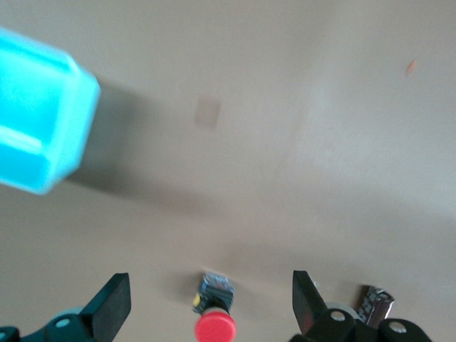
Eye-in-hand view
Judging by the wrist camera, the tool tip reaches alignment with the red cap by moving down.
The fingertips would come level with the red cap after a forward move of 8.3 centimetres.
